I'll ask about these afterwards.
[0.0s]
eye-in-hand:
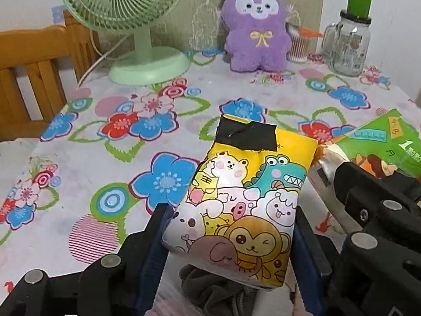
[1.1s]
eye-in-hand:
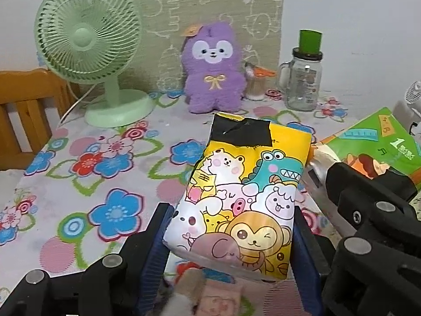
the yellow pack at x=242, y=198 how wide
0.045 m

